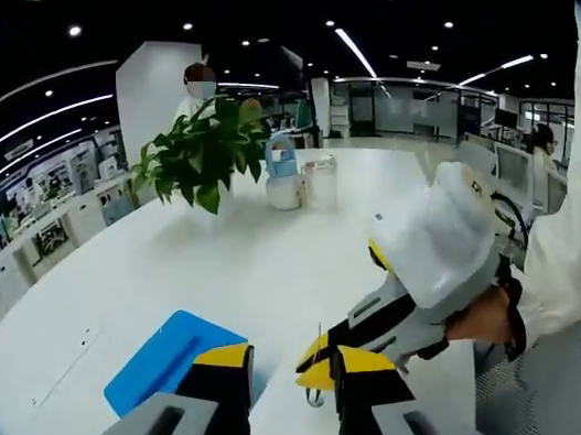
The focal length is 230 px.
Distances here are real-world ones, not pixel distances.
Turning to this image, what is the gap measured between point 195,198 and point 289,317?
1.174 ft

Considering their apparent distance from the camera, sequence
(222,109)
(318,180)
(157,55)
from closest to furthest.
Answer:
(222,109), (318,180), (157,55)

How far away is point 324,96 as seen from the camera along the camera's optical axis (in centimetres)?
506.6

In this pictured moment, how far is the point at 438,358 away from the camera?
0.20 metres

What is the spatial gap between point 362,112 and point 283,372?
19.652ft

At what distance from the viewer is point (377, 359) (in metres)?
0.08

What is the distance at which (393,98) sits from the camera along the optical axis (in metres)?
4.81

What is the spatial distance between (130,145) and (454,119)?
6.51m

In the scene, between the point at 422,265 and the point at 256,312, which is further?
the point at 256,312

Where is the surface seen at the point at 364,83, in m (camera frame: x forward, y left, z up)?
(4.859, -1.791, 3.360)

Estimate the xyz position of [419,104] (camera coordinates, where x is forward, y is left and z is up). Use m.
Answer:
(4.608, -3.142, 2.863)

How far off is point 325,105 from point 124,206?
4800 millimetres

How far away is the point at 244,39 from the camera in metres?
3.04

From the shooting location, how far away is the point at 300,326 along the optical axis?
294 mm

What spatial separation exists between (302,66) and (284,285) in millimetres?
1979

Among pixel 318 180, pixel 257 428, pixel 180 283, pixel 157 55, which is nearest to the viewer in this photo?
pixel 257 428

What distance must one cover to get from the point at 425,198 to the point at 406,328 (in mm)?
83

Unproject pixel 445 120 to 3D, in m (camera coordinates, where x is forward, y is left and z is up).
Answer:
(4.410, -3.768, 2.452)

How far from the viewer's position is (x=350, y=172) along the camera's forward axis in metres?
0.93

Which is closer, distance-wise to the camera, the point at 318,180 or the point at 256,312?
the point at 256,312

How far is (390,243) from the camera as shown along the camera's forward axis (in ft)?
0.36

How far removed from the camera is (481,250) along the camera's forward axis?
88 millimetres

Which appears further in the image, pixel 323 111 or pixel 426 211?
pixel 323 111
